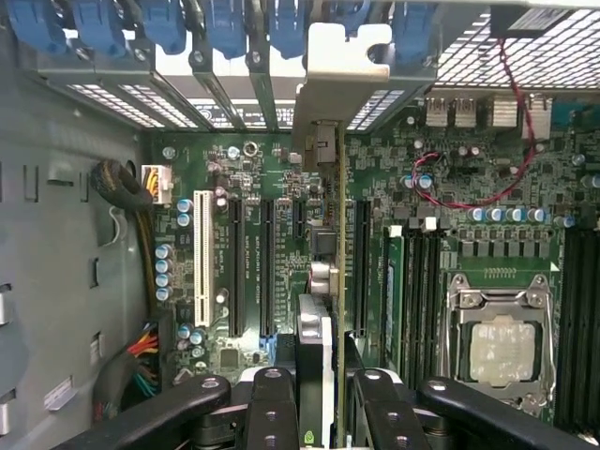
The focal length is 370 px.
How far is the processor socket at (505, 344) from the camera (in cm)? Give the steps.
Actual size ≈ 7.6 cm
Opposite edges: (442, 344), (551, 344)
Size in pixels = 551 - 442 = 109 px
Distance = focal length × actual size / size in pixels = 370 × 7.6 / 109 = 25.8 cm
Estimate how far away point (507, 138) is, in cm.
23.3
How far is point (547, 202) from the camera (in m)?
0.25
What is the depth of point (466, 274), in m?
0.25
